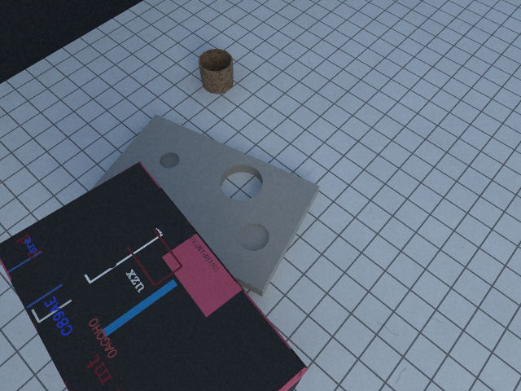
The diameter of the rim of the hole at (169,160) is 0.6 inches.
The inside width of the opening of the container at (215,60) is 1.1 inches.
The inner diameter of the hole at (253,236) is 0.9 inches.
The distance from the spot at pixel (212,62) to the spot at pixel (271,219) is 7.0 inches.
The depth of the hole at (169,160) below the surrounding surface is 0.2 inches.
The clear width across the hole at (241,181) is 1.4 inches.
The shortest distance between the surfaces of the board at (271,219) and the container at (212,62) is 2.1 inches.
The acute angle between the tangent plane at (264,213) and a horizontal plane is 0 degrees.
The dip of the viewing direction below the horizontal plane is 59 degrees.
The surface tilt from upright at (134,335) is 90 degrees.
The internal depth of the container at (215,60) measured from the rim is 0.9 inches.
